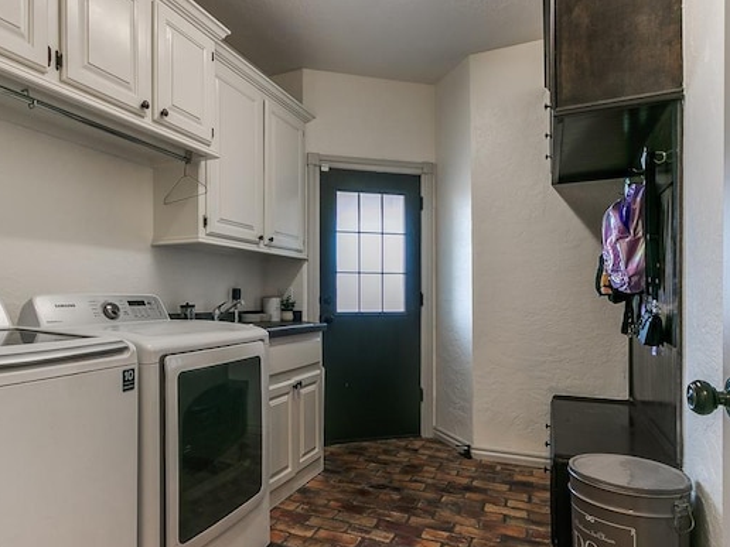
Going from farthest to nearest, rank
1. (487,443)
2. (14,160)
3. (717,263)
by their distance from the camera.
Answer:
(487,443), (14,160), (717,263)

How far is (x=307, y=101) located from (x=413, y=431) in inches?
102

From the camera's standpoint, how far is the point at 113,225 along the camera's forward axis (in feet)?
6.94

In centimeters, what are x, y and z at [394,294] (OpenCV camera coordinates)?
(21, 17, 361)

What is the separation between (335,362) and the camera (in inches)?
134

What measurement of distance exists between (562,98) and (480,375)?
6.34 ft

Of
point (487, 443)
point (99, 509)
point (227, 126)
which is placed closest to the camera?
point (99, 509)

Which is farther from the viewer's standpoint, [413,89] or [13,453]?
[413,89]

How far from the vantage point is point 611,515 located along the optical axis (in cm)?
150

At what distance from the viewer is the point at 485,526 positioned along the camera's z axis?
7.17ft

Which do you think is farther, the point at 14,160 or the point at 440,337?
the point at 440,337

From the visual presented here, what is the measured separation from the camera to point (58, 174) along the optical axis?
1.86m

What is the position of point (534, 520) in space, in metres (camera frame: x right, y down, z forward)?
(0.81, 1.19, 2.26)

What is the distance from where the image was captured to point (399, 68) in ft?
11.3

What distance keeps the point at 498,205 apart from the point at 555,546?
2002mm

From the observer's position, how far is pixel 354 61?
330 cm

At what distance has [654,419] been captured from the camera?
211cm

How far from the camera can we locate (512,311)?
315 centimetres

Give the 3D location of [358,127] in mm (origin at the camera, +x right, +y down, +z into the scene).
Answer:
(-57, -1086, 3522)

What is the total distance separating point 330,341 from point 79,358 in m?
2.34

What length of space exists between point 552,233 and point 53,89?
2.77m

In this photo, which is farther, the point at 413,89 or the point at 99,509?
the point at 413,89

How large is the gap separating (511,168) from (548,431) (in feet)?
5.67
